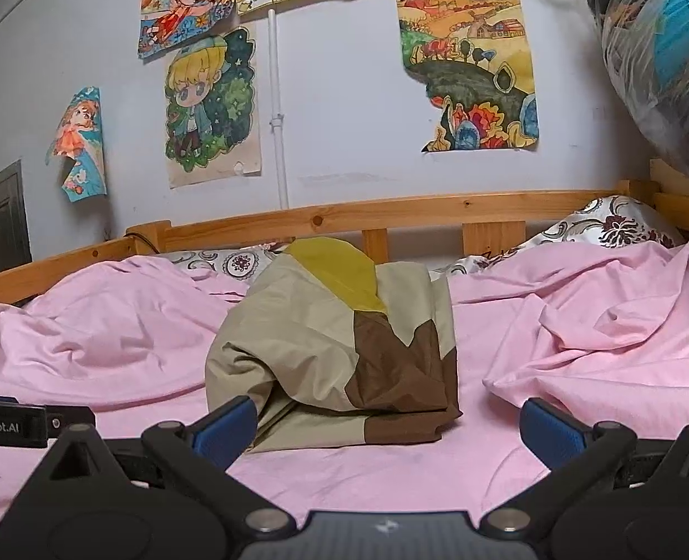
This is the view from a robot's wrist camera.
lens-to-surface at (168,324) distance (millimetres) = 573
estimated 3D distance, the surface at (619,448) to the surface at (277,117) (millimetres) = 884
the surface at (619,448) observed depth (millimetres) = 67
